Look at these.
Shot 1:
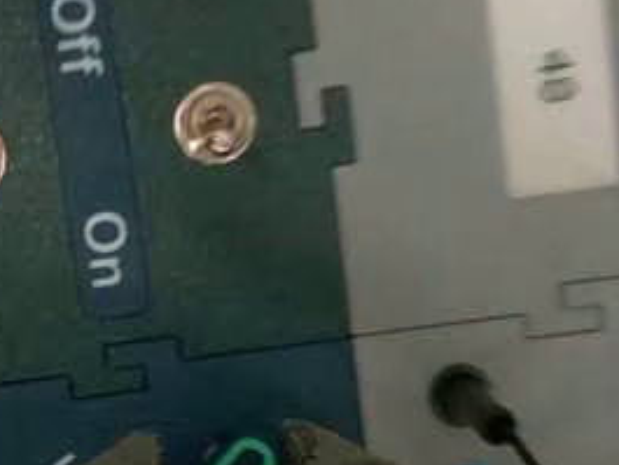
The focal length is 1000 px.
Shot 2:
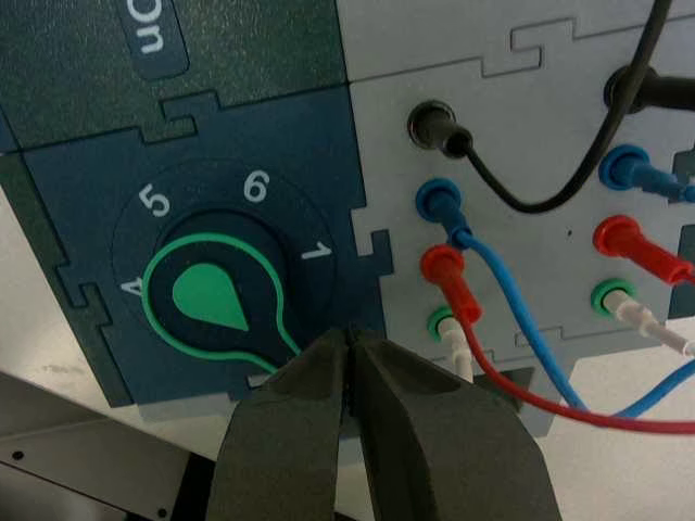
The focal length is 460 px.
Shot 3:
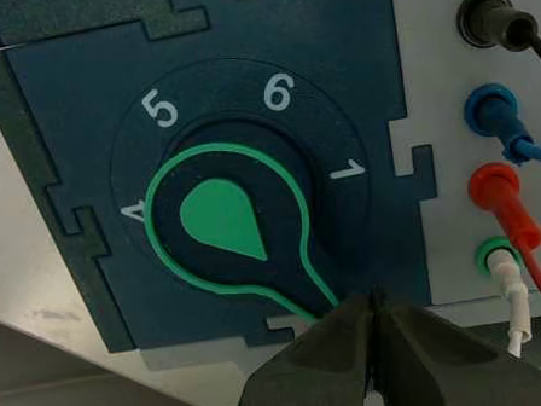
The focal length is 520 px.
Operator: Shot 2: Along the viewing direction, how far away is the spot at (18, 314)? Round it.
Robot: The camera is 0.25 meters from the spot at (18, 314).
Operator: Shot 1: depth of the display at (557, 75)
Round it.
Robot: Looks like 0.22 meters.
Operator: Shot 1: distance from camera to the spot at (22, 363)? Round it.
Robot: Approximately 0.21 meters.
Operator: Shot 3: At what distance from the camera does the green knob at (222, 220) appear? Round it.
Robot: It's roughly 0.13 meters from the lens.
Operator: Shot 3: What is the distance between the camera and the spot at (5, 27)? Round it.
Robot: 0.14 meters.
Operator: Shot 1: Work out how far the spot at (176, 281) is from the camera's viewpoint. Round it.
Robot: Estimated at 0.21 meters.
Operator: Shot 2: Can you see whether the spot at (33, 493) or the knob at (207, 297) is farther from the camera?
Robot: The spot at (33, 493) is farther.
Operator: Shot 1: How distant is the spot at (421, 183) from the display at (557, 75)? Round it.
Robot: Looks like 0.04 meters.
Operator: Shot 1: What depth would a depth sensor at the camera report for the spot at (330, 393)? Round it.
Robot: The spot at (330, 393) sits about 0.22 meters away.
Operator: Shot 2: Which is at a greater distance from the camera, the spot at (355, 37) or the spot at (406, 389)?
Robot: That would be the spot at (355, 37).
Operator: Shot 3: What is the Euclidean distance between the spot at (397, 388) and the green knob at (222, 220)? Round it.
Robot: Roughly 0.06 meters in a straight line.
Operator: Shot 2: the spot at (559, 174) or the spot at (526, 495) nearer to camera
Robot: The closer one is the spot at (526, 495).
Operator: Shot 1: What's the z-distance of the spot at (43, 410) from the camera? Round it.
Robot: About 0.21 meters.
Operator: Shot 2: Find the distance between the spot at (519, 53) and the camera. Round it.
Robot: Its depth is about 0.13 meters.
